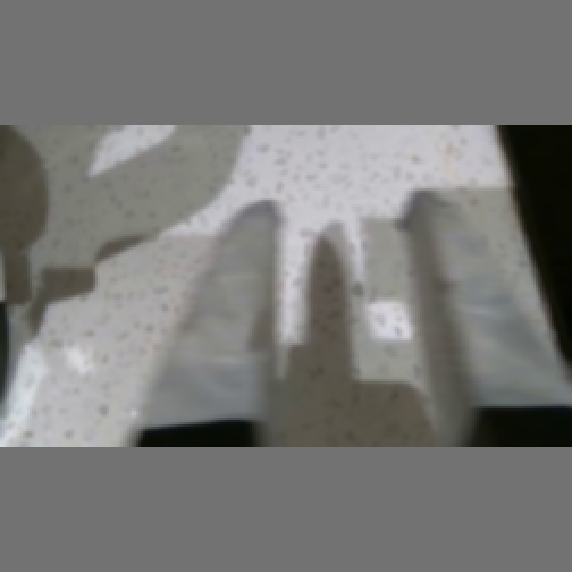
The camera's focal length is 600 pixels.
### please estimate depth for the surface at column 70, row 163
Looks like 203 millimeters.

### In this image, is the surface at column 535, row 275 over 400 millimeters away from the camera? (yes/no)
no

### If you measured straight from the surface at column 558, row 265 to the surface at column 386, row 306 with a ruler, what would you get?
The distance is about 51 millimeters.

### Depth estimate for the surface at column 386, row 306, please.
177 millimeters from the camera.

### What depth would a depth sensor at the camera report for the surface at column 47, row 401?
Close to 181 millimeters.

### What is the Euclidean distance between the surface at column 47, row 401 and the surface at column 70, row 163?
roughly 79 millimeters

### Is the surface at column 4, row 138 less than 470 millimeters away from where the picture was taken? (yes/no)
yes

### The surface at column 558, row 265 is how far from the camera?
Estimated at 172 millimeters.

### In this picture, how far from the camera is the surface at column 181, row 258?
Around 188 millimeters.

